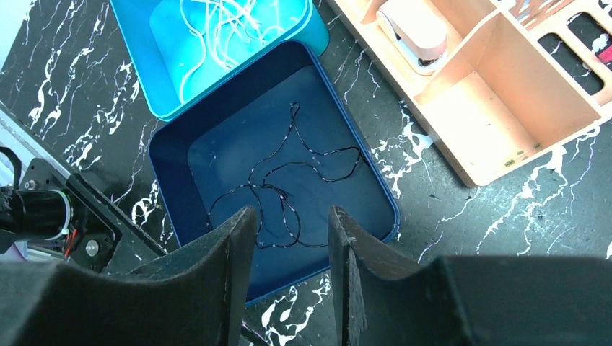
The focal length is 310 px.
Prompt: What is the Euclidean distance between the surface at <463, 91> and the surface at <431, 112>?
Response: Estimated: 3.0 cm.

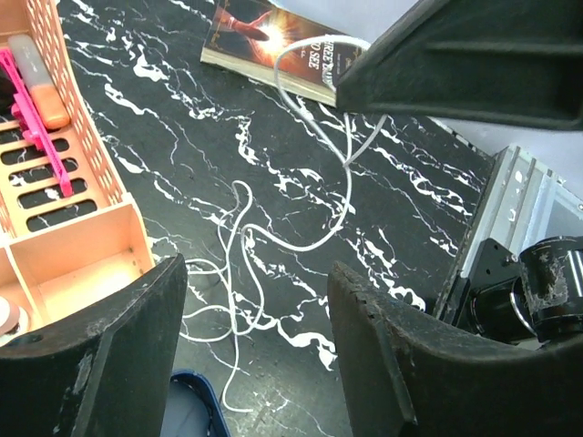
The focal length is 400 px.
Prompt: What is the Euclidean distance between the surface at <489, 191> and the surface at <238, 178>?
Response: Estimated: 35.2 cm.

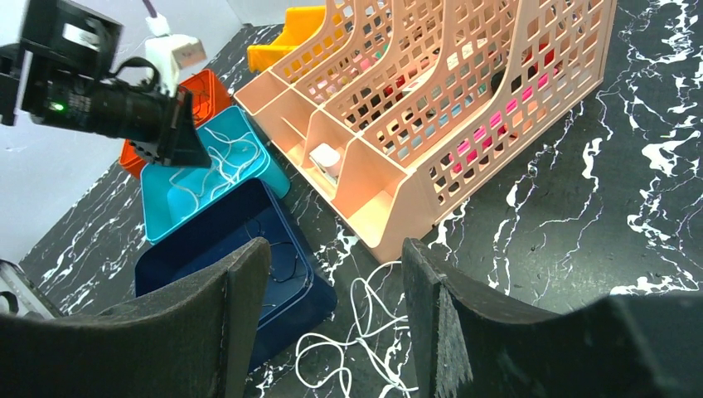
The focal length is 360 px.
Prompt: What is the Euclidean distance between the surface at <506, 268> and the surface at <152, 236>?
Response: Estimated: 41.1 cm.

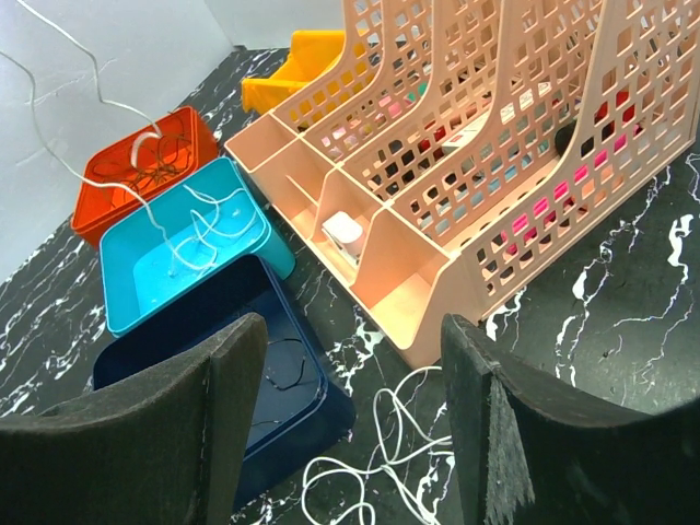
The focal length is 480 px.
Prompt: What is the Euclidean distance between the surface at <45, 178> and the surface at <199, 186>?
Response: Estimated: 35.8 cm.

